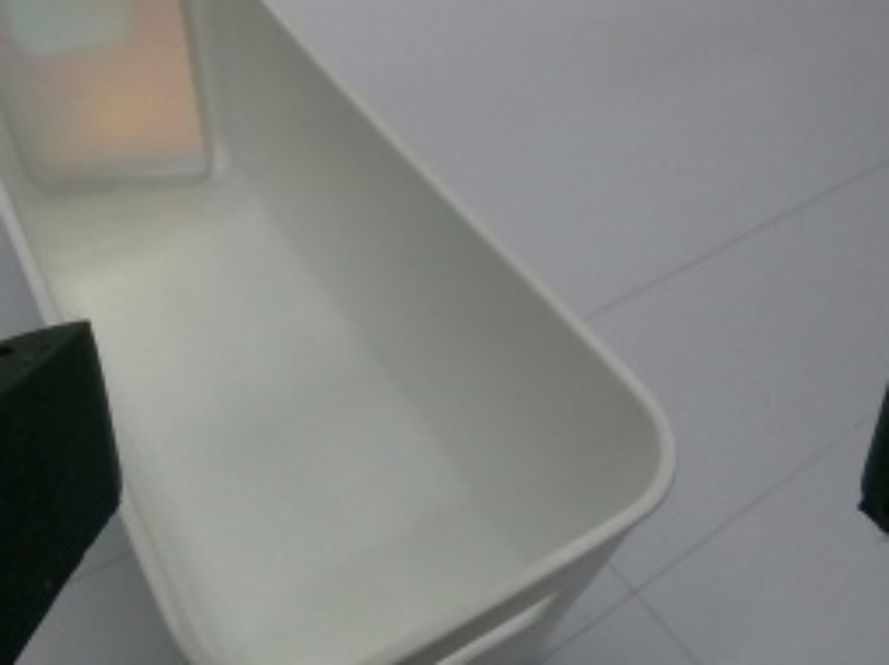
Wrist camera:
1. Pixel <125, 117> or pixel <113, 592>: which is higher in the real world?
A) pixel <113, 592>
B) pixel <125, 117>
B
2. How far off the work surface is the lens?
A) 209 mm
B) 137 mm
A
